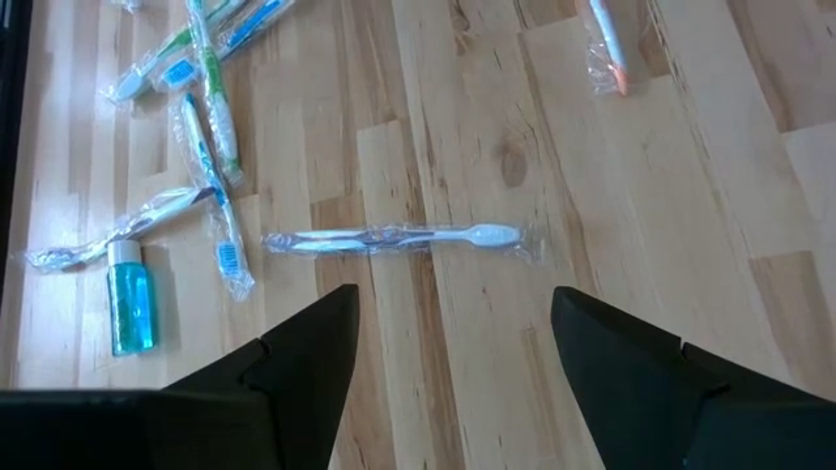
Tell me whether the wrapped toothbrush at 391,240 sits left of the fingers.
Yes.

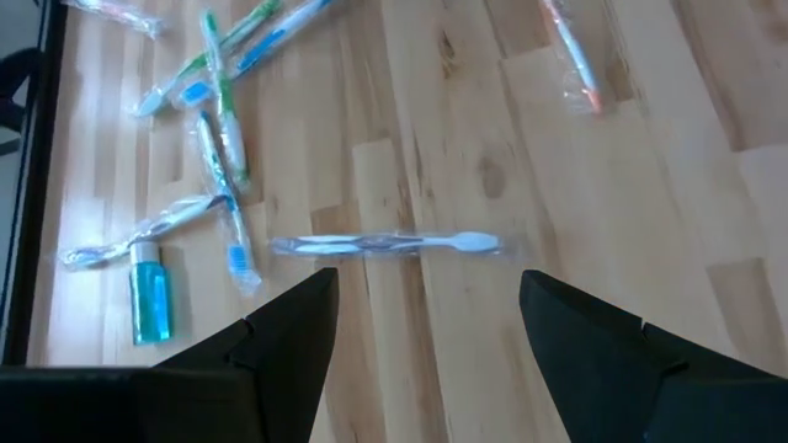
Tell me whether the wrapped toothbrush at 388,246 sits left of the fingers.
Yes.

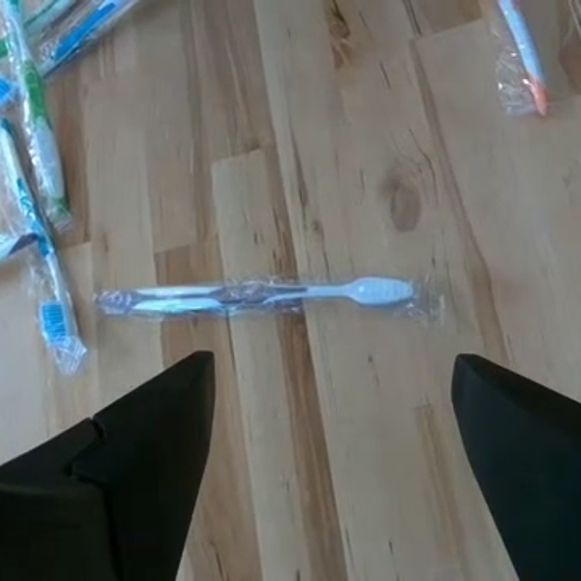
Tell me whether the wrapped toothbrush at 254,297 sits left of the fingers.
Yes.

